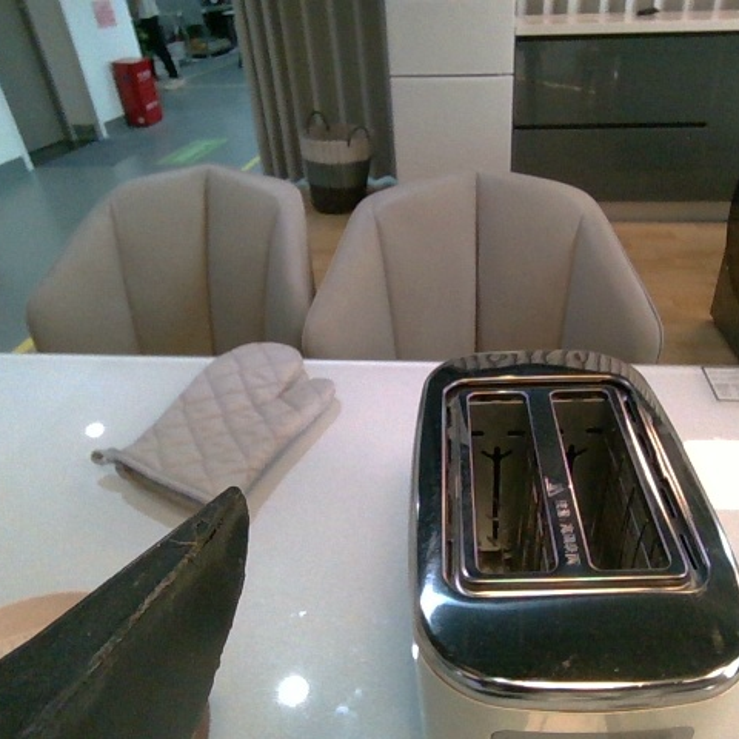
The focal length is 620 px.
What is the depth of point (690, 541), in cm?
29.5
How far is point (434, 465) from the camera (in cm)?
34.0
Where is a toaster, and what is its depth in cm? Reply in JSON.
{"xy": [571, 625], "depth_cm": 25.7}
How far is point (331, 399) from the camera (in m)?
0.707
